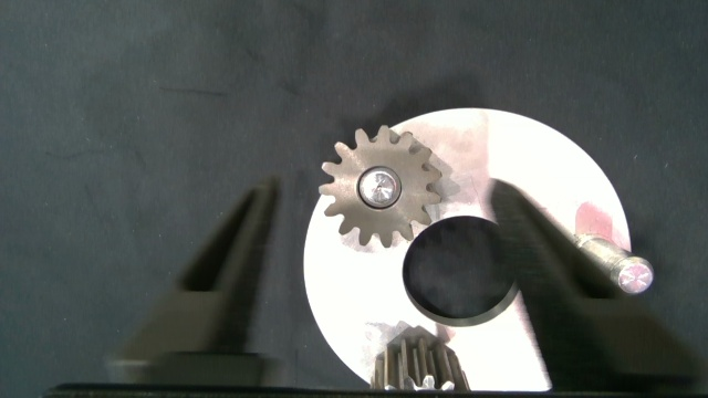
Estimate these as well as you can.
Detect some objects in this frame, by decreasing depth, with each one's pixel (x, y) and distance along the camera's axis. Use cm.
white round plate: [360, 302]; 16.1 cm
metal gear: [416, 359]; 15.0 cm
metal pin: [632, 273]; 12.5 cm
metal pin: [379, 187]; 12.0 cm
metal gear: [382, 185]; 12.0 cm

